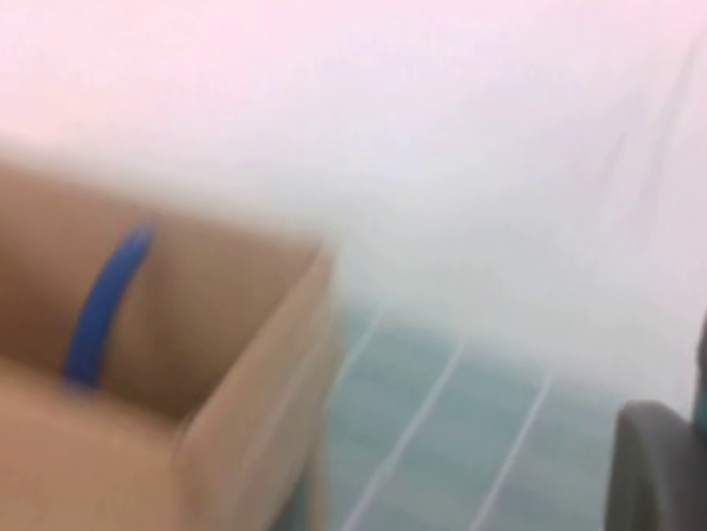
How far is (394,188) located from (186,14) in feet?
0.501

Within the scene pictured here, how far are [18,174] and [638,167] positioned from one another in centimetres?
30.7

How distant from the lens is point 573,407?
1.785ft

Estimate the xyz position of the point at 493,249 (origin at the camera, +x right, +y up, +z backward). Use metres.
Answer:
(0.075, 0.008, -0.507)

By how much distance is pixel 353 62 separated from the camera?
49.8cm

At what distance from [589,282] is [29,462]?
28.2 centimetres

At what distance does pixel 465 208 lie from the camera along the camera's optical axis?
1.657ft

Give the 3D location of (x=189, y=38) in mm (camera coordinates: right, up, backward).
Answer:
(-93, 128, -542)

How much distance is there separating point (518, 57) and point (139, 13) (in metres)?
0.229

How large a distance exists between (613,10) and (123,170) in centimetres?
32.5

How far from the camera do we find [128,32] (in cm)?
56.1

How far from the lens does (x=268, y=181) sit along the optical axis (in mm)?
561

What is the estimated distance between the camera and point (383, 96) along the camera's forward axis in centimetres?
49.8

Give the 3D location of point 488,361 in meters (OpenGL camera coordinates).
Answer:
(0.080, -0.057, -0.557)

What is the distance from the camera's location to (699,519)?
0.295 feet

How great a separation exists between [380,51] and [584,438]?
24.3cm

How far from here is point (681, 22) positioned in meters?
0.413

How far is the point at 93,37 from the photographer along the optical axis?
574 millimetres
